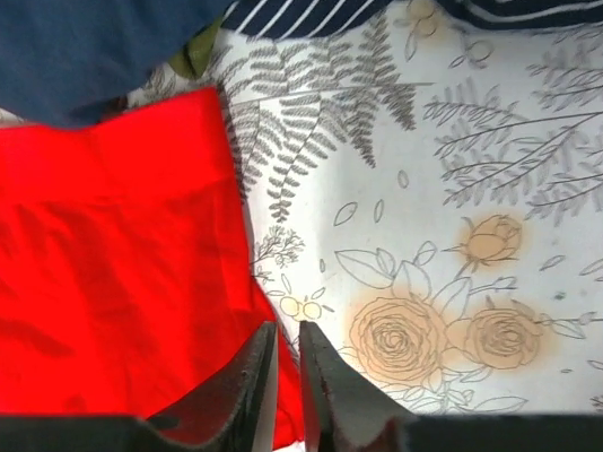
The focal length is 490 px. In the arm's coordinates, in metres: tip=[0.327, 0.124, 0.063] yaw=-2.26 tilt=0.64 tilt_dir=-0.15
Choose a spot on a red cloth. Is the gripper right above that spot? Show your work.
Red cloth: pixel (61, 296)
Spot straight below the gripper: (341, 271)
Offset right in the picture ~ -0.148 m
Offset up in the picture ~ -0.028 m
Picture right, in the arm's axes = (cos(yaw), sin(yaw)) = (cos(-2.26), sin(-2.26)) = (-0.636, -0.772)
Picture up, in the arm's axes = (-sin(yaw), cos(yaw)) = (0.772, -0.636)
Move = offset right * picture right + offset up * picture up = -0.148 * (-0.636, -0.772) + (-0.028) * (0.772, -0.636) = (0.073, 0.132) m
New position = tip + move = (0.327, 0.124) + (0.073, 0.132) = (0.400, 0.256) m
Distance to move = sqrt(0.073**2 + 0.132**2) = 0.151 m
Lined up (within 0.02 m)? 0.151 >= 0.02, so no
